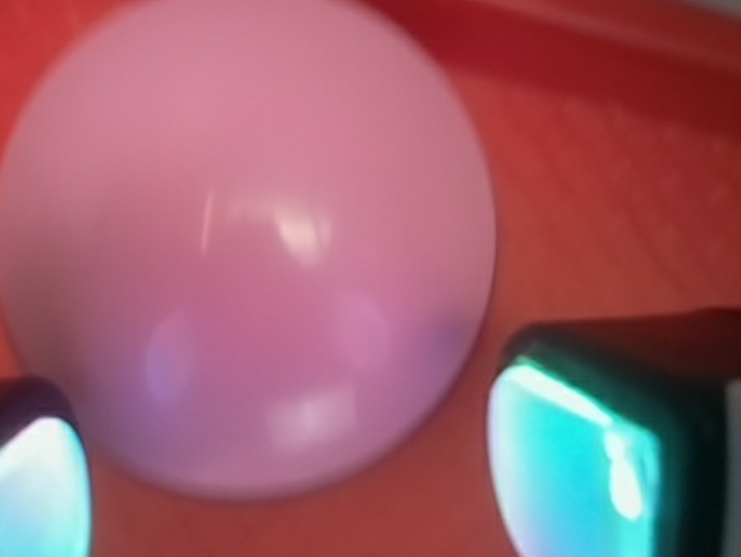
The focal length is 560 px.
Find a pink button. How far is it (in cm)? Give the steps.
Position in the image: (239, 222)
Opposite edges: (87, 33), (407, 434)
Size in the image = √((407 − 87)² + (434 − 33)²) = 513 px
Real size ≈ 6.9 cm
Depth = focal length × real size ÷ size in the image = 560 × 6.9 ÷ 513 = 7.5 cm
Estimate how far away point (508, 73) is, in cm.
11.1
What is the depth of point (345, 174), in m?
0.074
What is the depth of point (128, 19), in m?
0.077
